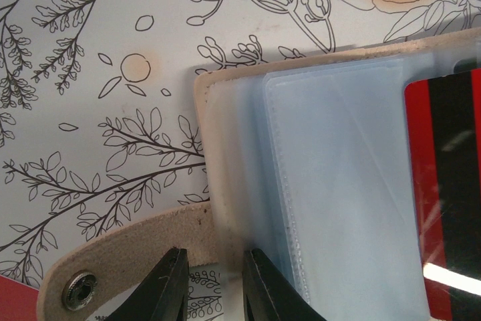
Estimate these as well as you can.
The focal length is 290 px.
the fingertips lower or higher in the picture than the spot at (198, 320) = higher
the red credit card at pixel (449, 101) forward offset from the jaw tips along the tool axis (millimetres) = 20
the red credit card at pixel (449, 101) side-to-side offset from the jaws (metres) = 0.074 right
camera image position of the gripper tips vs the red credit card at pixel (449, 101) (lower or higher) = lower
